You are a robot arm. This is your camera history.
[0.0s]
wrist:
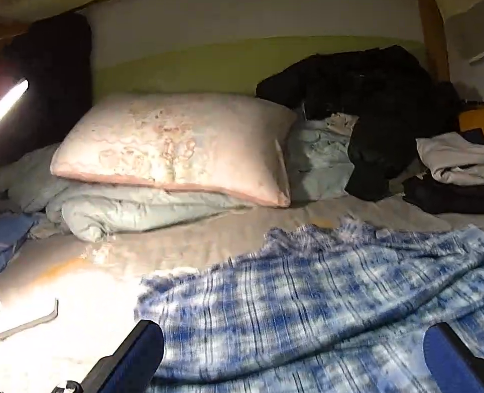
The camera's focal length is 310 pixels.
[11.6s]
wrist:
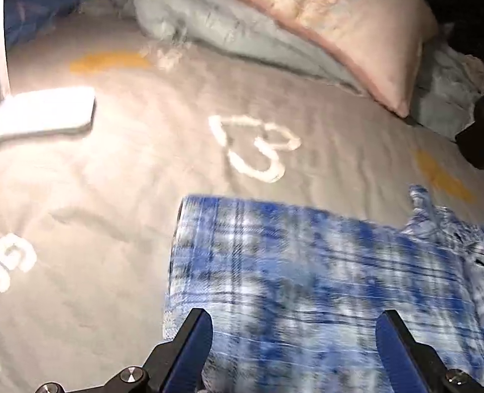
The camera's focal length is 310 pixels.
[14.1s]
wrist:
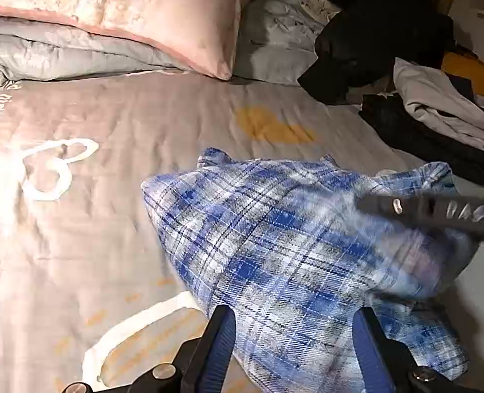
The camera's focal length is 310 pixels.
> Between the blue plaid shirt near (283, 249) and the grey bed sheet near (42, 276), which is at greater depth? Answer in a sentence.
Of the blue plaid shirt near (283, 249) and the grey bed sheet near (42, 276), the camera is farther from the grey bed sheet.
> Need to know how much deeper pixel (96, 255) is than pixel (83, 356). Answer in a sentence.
Along the optical axis, pixel (96, 255) is offset behind pixel (83, 356) by 0.07 m.
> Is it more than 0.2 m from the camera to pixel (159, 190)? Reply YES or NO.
YES.
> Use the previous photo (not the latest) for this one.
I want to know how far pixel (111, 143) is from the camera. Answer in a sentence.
The depth of pixel (111, 143) is 0.29 m.
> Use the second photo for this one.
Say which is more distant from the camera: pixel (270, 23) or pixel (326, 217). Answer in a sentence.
Between pixel (270, 23) and pixel (326, 217), the one lying at greater depth is pixel (270, 23).
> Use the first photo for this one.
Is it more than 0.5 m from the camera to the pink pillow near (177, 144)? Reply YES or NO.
YES.
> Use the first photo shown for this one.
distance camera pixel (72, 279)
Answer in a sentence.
As far as I can tell, pixel (72, 279) is 0.53 m from the camera.
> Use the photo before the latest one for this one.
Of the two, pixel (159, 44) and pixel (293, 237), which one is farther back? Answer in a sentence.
Between pixel (159, 44) and pixel (293, 237), the one lying at greater depth is pixel (159, 44).
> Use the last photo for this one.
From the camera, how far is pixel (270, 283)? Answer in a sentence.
Pixel (270, 283) lies at roughly 0.18 m from the camera.
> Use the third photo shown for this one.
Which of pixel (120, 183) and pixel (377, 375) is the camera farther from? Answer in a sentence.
Ranking pixel (120, 183) and pixel (377, 375) by depth, the farther comes out as pixel (120, 183).
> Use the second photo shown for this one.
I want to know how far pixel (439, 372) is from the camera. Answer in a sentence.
The scene depth at pixel (439, 372) is 0.06 m.
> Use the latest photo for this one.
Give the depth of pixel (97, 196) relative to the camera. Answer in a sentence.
In camera coordinates, pixel (97, 196) has a depth of 0.31 m.
